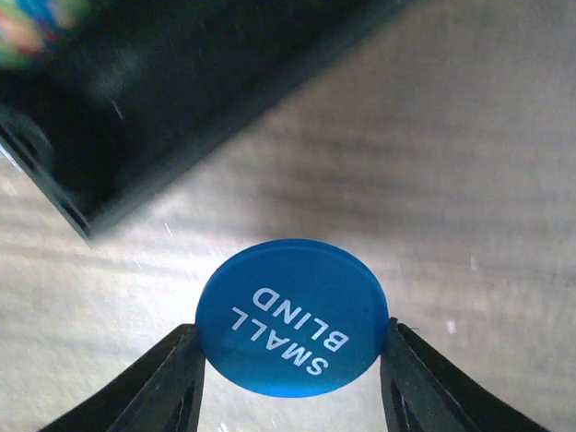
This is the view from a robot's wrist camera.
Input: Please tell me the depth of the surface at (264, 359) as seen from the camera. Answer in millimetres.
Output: 91 millimetres
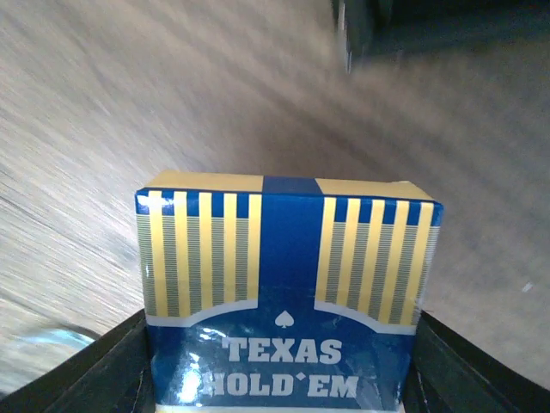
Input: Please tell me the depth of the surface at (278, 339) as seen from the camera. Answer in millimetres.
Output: 75 millimetres
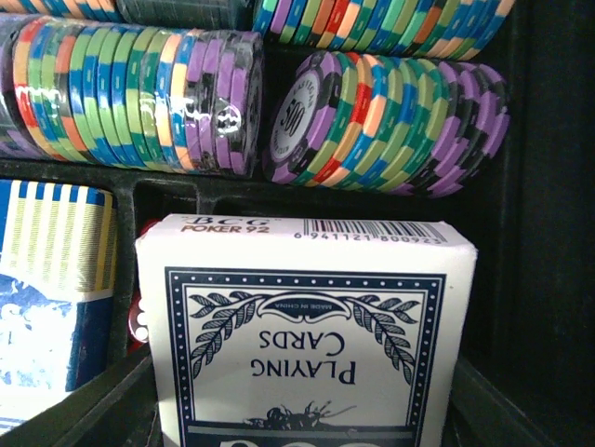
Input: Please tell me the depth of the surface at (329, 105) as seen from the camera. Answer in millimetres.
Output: 85 millimetres
